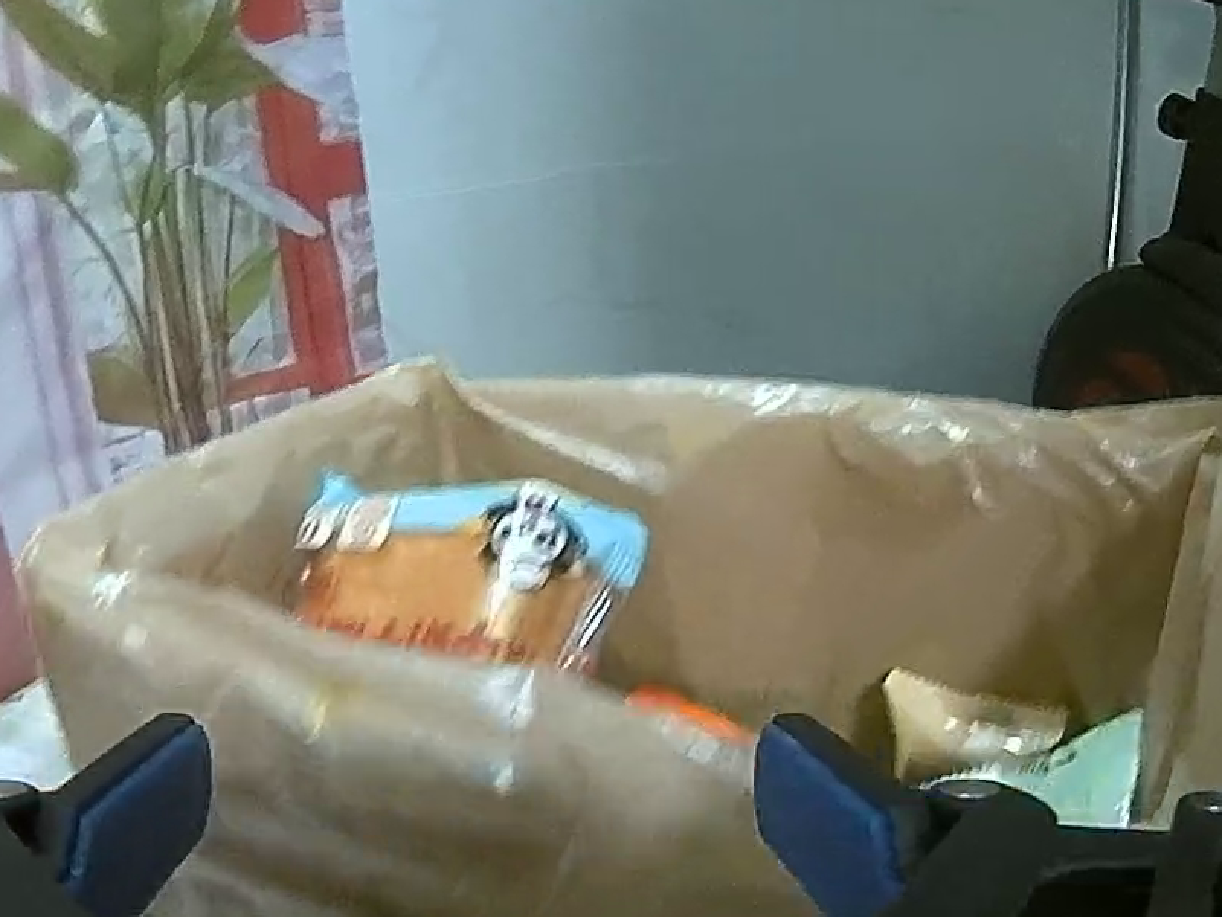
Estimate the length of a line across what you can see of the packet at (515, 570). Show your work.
Real span ≈ 10.4 cm
Edges: (296, 540), (634, 587)
Apparent span = sqrt((634 - 296)^2 + (587 - 540)^2) = 341 px
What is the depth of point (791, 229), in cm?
132.8
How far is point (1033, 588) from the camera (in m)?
0.318
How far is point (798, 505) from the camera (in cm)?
35.5
